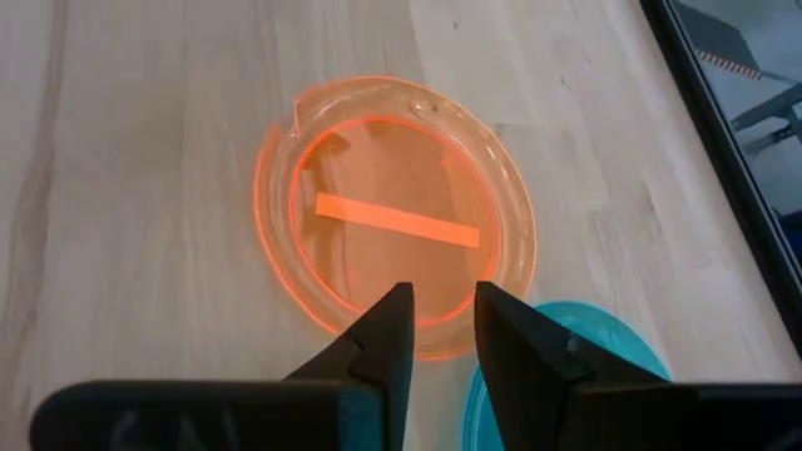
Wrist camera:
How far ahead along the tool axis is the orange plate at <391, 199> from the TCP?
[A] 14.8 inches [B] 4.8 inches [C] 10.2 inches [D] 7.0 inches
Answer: B
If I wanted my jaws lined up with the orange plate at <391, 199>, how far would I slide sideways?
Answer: 0.7 inches left.
